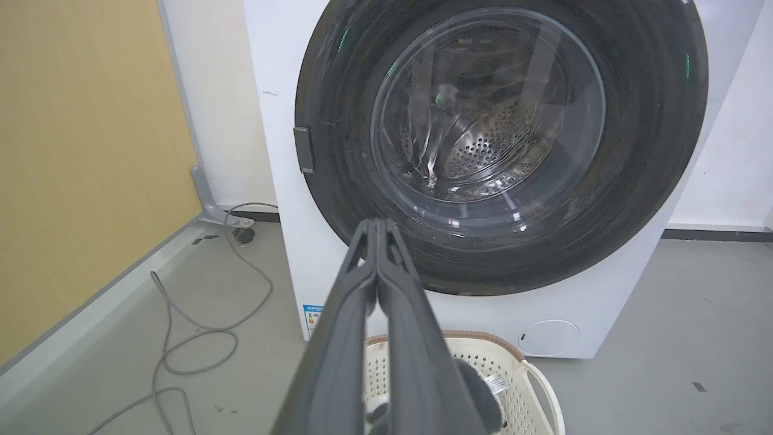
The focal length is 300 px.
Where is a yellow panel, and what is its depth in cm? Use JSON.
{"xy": [78, 151], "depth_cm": 64.5}
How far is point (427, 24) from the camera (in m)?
0.336
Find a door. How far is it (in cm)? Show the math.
Location: (652, 151)
Opposite edges: (296, 148), (693, 148)
Span in pixels = 693 - 296 = 397 px
Physical span ≈ 48.3 cm
Depth = focal length · physical span / span in pixels = 300 · 48.3 / 397 = 36.5 cm
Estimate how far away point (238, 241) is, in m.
1.045
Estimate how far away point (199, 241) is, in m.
1.061
